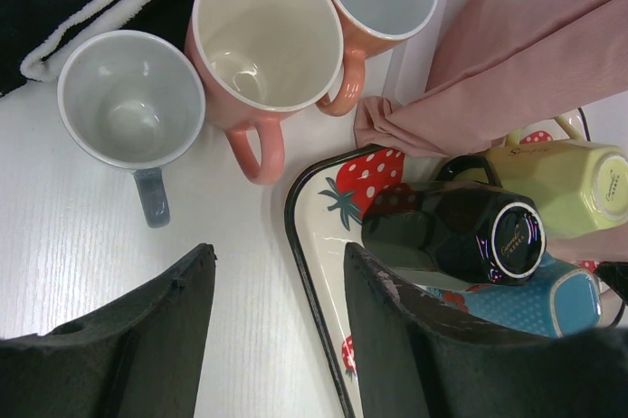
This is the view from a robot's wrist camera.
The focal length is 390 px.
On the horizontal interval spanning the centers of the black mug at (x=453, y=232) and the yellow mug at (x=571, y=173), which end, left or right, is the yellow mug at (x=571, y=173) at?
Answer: right
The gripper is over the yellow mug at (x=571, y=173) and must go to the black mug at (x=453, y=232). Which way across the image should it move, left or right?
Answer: left
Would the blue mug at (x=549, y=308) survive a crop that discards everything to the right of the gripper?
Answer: no
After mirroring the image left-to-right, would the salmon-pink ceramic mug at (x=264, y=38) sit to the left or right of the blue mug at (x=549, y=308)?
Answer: right
